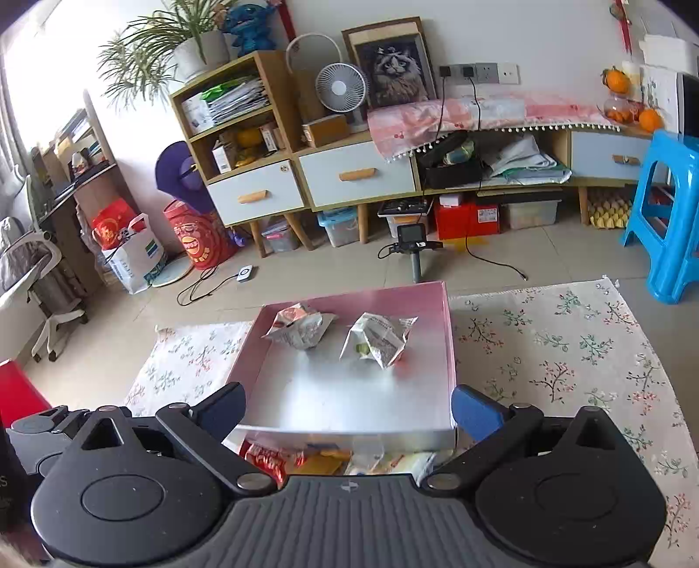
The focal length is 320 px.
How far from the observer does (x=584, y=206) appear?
3.044ft

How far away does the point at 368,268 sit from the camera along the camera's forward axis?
3.625 ft

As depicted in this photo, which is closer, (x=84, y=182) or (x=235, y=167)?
(x=235, y=167)

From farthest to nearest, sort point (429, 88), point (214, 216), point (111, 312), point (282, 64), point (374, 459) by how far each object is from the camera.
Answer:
point (111, 312) → point (214, 216) → point (429, 88) → point (282, 64) → point (374, 459)

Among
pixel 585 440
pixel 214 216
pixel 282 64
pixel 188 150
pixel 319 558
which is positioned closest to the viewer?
pixel 319 558

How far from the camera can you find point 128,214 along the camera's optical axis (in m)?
1.341

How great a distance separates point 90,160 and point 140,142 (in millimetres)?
507

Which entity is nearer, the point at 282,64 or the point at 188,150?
the point at 282,64

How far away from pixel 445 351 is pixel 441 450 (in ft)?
0.408

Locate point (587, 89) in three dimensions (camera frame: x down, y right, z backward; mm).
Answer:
(-847, 914, -776)

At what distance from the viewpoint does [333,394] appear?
0.357 m

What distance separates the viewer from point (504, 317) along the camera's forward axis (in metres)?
0.374

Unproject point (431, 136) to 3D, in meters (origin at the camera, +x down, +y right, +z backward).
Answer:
(-0.528, 0.246, -0.872)

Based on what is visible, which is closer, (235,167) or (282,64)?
(282,64)

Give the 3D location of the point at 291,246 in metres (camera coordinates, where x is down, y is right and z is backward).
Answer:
(-0.257, -0.246, -1.308)

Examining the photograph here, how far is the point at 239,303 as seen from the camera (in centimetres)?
115.4

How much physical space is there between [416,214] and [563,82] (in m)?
0.839

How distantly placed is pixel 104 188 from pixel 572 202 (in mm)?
2361

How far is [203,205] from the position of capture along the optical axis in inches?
48.10

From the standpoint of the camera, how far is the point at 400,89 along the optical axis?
3.245 ft

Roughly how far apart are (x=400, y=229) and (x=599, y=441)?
0.931m

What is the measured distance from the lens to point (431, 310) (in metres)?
0.403

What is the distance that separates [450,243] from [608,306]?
77.9cm
